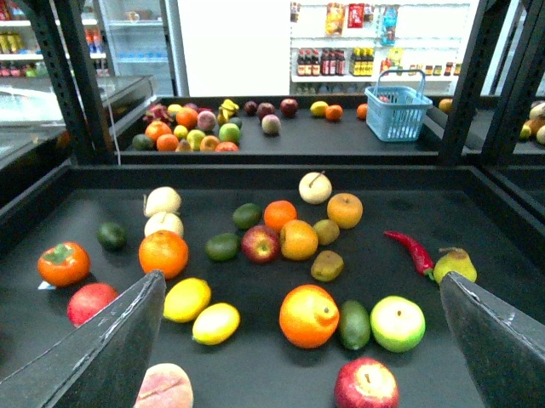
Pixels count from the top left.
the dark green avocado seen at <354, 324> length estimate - 7.9 cm
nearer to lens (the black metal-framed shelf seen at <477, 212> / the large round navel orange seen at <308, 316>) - The large round navel orange
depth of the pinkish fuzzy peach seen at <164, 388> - 42.8 cm
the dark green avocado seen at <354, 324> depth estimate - 53.1 cm
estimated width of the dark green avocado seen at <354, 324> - 5.0 cm
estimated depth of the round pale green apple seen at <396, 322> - 51.4 cm
